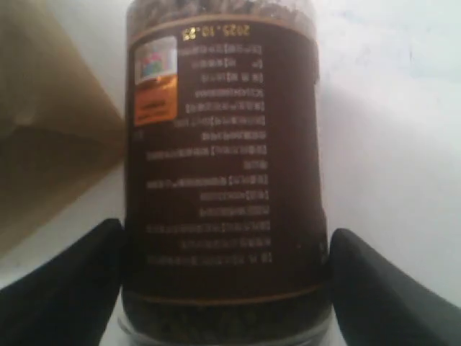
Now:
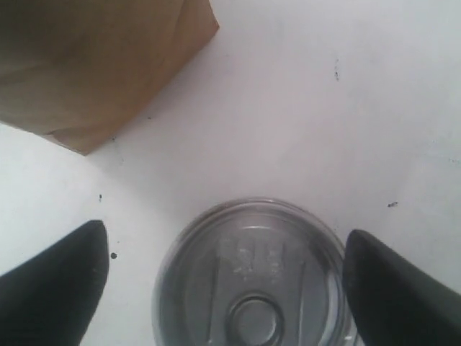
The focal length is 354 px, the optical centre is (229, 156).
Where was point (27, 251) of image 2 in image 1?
out of view
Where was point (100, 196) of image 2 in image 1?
out of view
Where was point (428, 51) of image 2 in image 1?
out of view
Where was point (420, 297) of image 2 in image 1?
on the gripper
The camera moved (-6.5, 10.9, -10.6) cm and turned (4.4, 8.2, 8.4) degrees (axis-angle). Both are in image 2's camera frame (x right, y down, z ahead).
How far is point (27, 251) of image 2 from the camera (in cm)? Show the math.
In image 1: out of view, so can't triangulate
Depth: about 24.6 cm
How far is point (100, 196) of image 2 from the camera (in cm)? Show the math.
In image 1: out of view, so can't triangulate
Depth: about 24.9 cm
